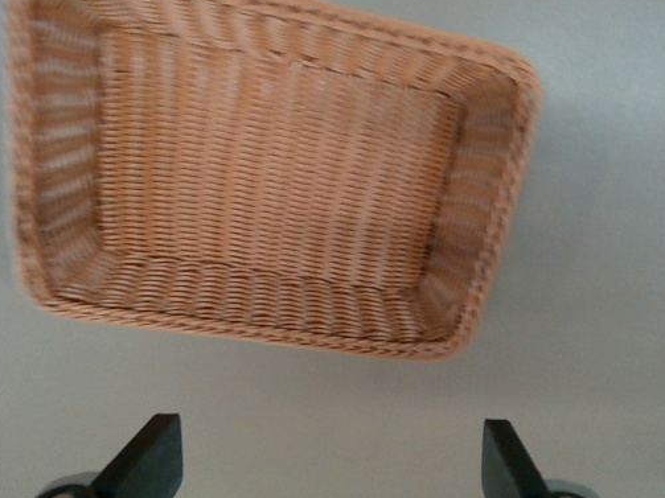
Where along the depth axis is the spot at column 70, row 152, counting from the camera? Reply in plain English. The z-distance from the camera to the spot at column 70, row 152 is 37.8 centimeters.
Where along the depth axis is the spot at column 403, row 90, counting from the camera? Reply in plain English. The z-distance from the camera to the spot at column 403, row 90 is 39.8 centimeters.
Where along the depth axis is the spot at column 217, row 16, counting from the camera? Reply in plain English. The z-distance from the camera to the spot at column 217, row 16 is 34.2 centimeters.
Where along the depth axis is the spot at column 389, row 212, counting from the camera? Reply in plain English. The z-distance from the camera to the spot at column 389, row 212 is 43.1 centimeters.
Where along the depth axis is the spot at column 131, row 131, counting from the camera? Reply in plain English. The z-distance from the camera to the spot at column 131, row 131 is 39.5 centimeters.
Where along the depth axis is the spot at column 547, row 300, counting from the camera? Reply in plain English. The z-distance from the camera to the spot at column 547, row 300 is 48.0 centimeters.
